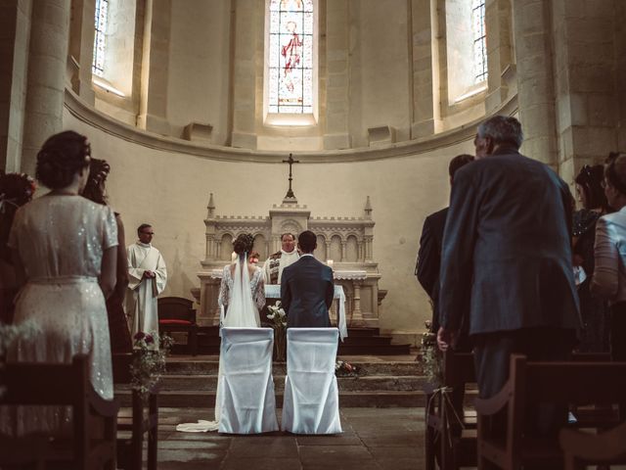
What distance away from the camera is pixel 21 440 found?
1.94m

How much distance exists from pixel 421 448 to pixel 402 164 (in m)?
9.75

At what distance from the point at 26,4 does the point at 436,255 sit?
669 cm

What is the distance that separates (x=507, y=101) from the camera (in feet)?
37.6

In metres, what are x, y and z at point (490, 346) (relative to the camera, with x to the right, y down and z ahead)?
(0.72, 0.45, 2.64)

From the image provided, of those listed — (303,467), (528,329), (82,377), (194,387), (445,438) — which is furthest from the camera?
(194,387)

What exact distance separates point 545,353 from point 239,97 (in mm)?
12809

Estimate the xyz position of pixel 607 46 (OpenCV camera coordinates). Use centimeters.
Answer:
(365, -233, 801)

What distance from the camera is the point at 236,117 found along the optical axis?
14578 mm

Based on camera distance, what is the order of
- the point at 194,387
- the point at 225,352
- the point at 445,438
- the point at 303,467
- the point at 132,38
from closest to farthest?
1. the point at 445,438
2. the point at 303,467
3. the point at 225,352
4. the point at 194,387
5. the point at 132,38

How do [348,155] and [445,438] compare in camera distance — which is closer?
[445,438]

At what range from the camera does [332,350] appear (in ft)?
17.9

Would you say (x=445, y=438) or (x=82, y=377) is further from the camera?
(x=445, y=438)

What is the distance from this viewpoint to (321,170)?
47.2 feet

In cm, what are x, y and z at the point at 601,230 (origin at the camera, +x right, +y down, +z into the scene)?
(138, -2, 309)

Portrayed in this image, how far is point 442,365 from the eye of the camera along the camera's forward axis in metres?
3.28

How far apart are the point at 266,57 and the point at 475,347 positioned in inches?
535

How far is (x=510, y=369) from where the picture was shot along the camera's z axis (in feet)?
7.70

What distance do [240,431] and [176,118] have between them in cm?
1001

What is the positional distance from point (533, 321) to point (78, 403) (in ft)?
5.60

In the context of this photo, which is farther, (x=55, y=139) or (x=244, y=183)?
(x=244, y=183)

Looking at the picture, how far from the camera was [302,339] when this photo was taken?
5445mm

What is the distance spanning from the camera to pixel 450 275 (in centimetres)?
269
